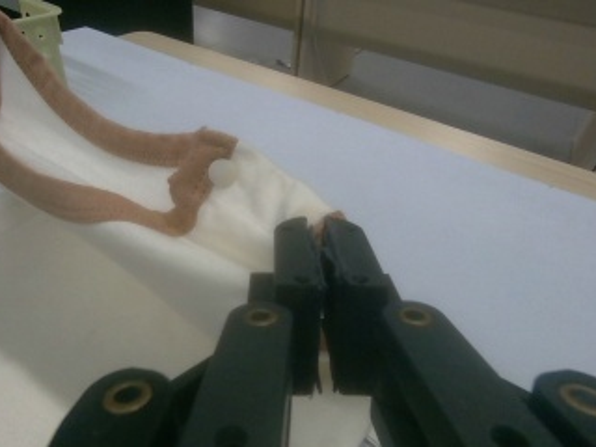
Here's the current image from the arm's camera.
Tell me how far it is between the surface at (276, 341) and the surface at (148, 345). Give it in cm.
15.7 centimetres
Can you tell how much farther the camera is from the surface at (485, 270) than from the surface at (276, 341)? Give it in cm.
19.8 centimetres
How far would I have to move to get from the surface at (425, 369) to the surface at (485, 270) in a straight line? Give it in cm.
22.8 centimetres
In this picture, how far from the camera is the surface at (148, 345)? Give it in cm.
19.6 centimetres
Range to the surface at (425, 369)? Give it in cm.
5.7 centimetres
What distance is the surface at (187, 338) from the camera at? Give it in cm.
20.2 centimetres
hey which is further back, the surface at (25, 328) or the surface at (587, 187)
the surface at (587, 187)
